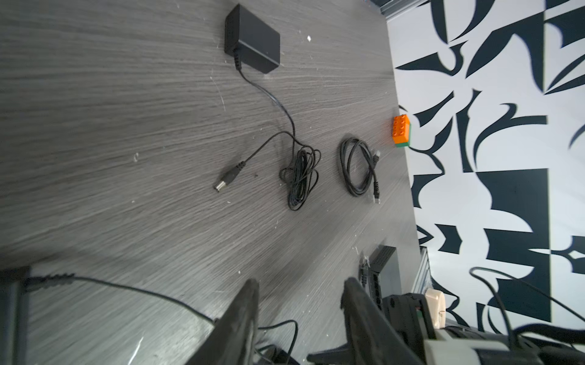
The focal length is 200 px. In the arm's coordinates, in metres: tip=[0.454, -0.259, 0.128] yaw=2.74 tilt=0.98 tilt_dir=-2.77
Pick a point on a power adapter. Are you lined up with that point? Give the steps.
Power adapter: at (250, 37)
Going straight down, the gripper lands at: (198, 256)
Error right in the image ≈ 0.021 m
Error up in the image ≈ 0.183 m
Image right, in the arm's axes = (cos(yaw), sin(yaw)) = (cos(2.74), sin(2.74)) = (-0.920, 0.391)
Image up, in the arm's axes = (-sin(yaw), cos(yaw)) = (-0.391, -0.920)
Move = error right × image right + error up × image up = 0.021 × (-0.920, 0.391) + 0.183 × (-0.391, -0.920) = (-0.091, -0.160) m
New position = tip + move = (0.454, -0.259) + (-0.091, -0.160) = (0.363, -0.419) m
Distance to move = √((-0.091)² + (-0.160)²) = 0.184 m
Lined up (within 0.02 m)? 0.184 ≥ 0.02, so no
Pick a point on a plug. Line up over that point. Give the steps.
Plug: at (230, 175)
Going straight down, the gripper lands at: (198, 256)
Error right in the image ≈ 0.020 m
Error up in the image ≈ 0.064 m
Image right, in the arm's axes = (cos(yaw), sin(yaw)) = (cos(2.74), sin(2.74)) = (-0.920, 0.391)
Image up, in the arm's axes = (-sin(yaw), cos(yaw)) = (-0.391, -0.920)
Move = error right × image right + error up × image up = 0.020 × (-0.920, 0.391) + 0.064 × (-0.391, -0.920) = (-0.043, -0.051) m
New position = tip + move = (0.454, -0.259) + (-0.043, -0.051) = (0.411, -0.310) m
Distance to move = √((-0.043)² + (-0.051)²) = 0.067 m
Lined up before moving (within 0.02 m)? 0.067 ≥ 0.02, so no
